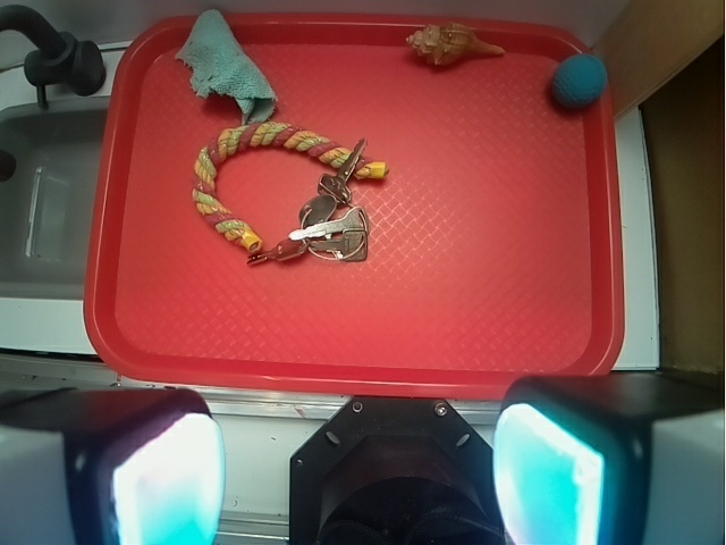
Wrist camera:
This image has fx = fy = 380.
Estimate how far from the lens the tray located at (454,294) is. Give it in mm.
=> roughly 287 mm
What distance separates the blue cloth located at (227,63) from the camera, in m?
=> roughly 0.284 m
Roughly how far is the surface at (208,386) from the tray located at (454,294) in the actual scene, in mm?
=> roughly 202 mm
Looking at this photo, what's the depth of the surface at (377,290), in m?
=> roughly 0.289 m
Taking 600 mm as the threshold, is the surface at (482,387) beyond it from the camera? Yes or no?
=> no
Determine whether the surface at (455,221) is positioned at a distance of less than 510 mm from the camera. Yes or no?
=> yes
